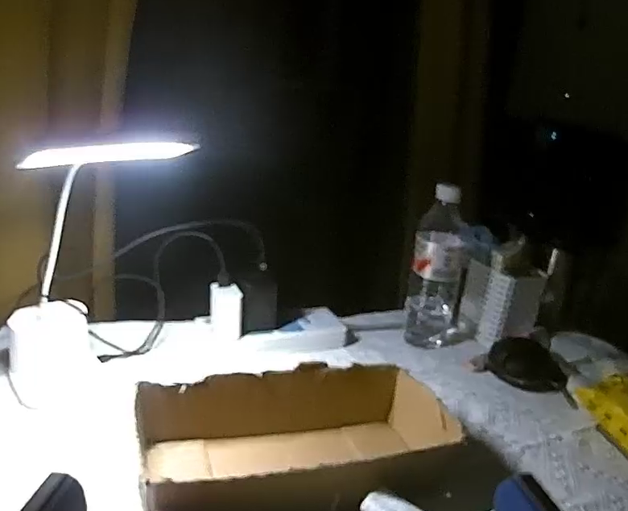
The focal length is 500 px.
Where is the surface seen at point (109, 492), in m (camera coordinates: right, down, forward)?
(-0.167, 0.188, 0.343)

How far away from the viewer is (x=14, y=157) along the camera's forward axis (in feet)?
1.74

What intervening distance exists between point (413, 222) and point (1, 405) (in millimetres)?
1018

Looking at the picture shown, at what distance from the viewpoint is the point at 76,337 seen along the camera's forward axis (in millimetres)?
482

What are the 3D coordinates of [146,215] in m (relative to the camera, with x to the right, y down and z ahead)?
(-0.268, -0.070, 0.765)

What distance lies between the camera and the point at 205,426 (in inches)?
16.58

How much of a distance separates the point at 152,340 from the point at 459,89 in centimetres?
96.6

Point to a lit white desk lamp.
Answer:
[65,302]

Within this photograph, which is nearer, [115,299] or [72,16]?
[72,16]

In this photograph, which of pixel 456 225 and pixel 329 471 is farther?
pixel 456 225

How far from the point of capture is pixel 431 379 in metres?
0.59

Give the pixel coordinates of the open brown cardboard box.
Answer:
[290, 440]

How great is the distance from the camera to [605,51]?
0.86 meters

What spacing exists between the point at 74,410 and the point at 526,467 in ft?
1.54

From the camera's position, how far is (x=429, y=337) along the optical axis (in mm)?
668

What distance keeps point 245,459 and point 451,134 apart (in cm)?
100.3

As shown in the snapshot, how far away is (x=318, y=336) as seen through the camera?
2.050 feet

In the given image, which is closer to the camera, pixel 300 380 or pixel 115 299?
pixel 300 380

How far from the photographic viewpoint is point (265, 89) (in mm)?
856
